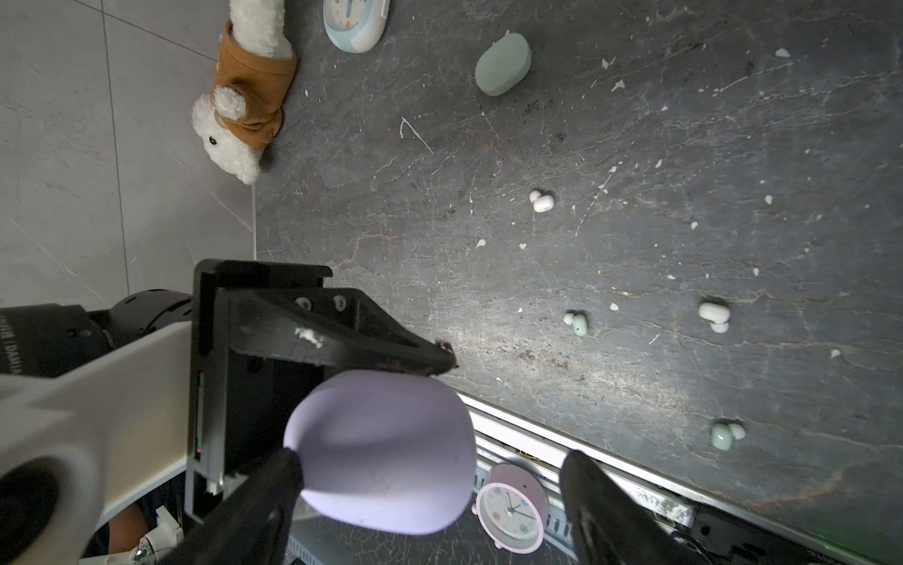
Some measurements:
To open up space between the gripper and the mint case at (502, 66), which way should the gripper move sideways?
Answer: left
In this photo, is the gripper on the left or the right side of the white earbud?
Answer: left
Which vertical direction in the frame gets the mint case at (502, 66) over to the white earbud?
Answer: down
